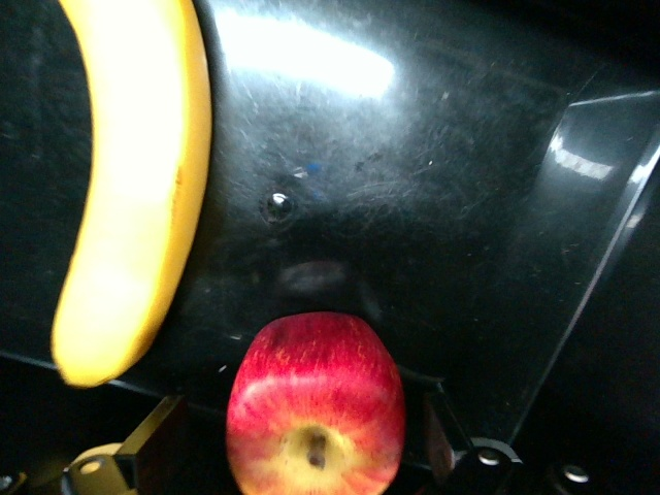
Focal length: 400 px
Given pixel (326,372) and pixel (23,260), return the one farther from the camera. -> pixel (23,260)
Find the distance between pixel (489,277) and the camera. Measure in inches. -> 7.2
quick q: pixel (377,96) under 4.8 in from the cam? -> No
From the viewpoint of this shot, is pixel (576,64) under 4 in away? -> No
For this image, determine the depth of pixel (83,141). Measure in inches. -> 6.5
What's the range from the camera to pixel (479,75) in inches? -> 6.3
